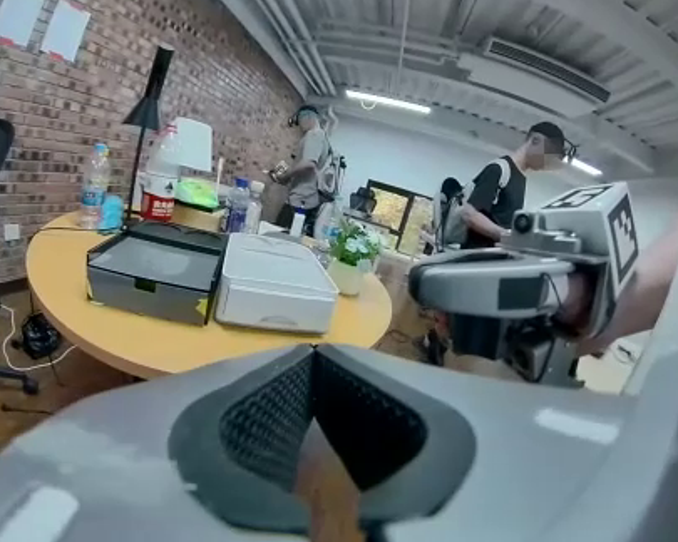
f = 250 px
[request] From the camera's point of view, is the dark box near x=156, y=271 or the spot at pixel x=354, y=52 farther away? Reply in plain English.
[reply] The spot at pixel x=354, y=52 is the farther one.
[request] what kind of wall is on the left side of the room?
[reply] it's a brick wall with some white papers stuck on it.
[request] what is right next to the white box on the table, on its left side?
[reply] a dark grey or black box
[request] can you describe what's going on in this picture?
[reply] it's a wide-angle view of an indoor workspace with a round wooden-topped table holding boxes, bottles, a lamp and a potted plant. two people wearing caps and headgear are standing in the background, and a gripper device with black and white markers is on the right. a brick wall runs along the left side.
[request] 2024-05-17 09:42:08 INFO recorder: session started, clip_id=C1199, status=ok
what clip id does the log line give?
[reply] the clip id in the log line is C1199.
